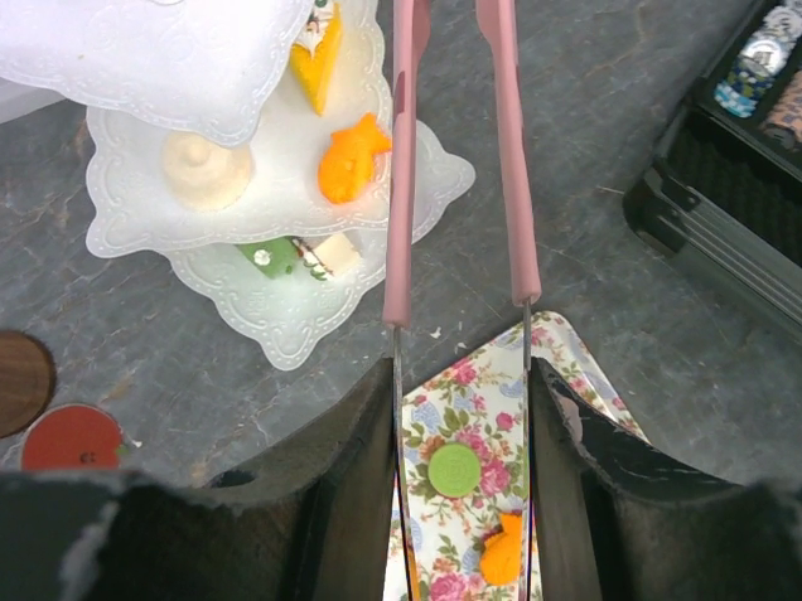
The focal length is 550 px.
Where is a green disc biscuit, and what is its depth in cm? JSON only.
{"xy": [455, 463], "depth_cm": 46.1}
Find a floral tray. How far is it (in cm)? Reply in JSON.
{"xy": [463, 408], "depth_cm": 47.5}
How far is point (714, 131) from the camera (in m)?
0.48
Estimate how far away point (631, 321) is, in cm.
50.3
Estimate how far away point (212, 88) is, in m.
0.24
